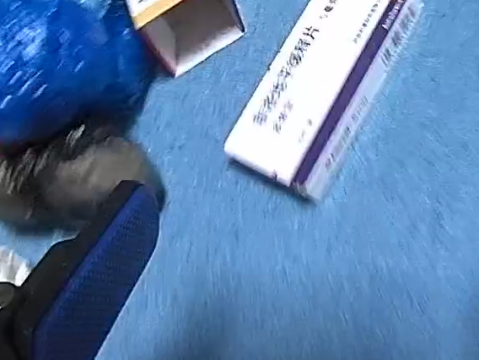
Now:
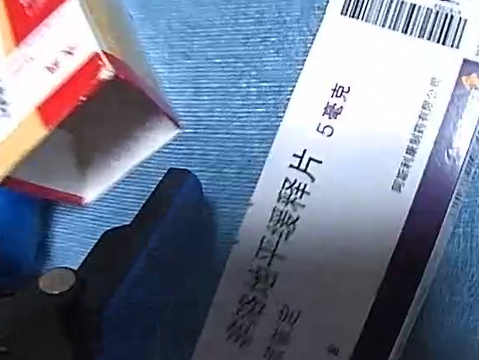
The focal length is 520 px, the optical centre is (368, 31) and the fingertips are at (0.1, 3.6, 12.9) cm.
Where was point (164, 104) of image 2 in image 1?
[237, 17]
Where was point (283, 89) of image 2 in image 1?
[304, 5]
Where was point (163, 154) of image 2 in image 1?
[230, 46]
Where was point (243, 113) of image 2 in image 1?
[281, 26]
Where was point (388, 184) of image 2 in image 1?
[351, 39]
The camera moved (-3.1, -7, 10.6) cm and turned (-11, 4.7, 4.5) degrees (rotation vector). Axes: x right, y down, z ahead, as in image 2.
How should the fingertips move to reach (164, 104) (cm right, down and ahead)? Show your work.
Same point in image 1: (237, 17)
Lens distortion: large, but it mostly cancels out here
Without the rotation = (237, 17) rotated by (11, -4.7, -4.5) degrees = (182, -74)
Disparity in y = -74 - 104 = -178 px
Pixels from centre = -74 - 31 = -105 px
Depth = (focal length * move down - pixels from centre * move ahead) / disparity = (520 * (-7) - (-105) * 10.6) / (-178) = (-3640 - (-1113)) / (-178) = -2527 / (-178) = 14.2 cm
Right of the camera ~ -5.9 cm
Down from the camera ~ 2.1 cm
Offset = (right, down, depth) - fingertips = (-5.9, 2.1, 14.2) - (0.1, 3.6, 12.9) = (-6.0, -1.5, 1.3) cm
Between the fingers? no
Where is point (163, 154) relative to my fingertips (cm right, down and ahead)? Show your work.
Same point in image 1: (230, 46)
Lens distortion: large, but it mostly cancels out here
Without the rotation = (230, 46) rotated by (11, -4.7, -4.5) degrees = (179, -42)
Disparity in y = -42 - 154 = -196 px
Pixels from centre = -42 - 31 = -73 px
Depth = (focal length * move down - pixels from centre * move ahead) / disparity = (520 * (-7) - (-73) * 10.6) / (-196) = (-3640 - (-773.8)) / (-196) = -2866.2 / (-196) = 14.6 cm
Right of the camera ~ -6.2 cm
Down from the camera ~ 3.7 cm
Offset = (right, down, depth) - fingertips = (-6.2, 3.7, 14.6) - (0.1, 3.6, 12.9) = (-6.3, 0.1, 1.7) cm
Between the fingers? no
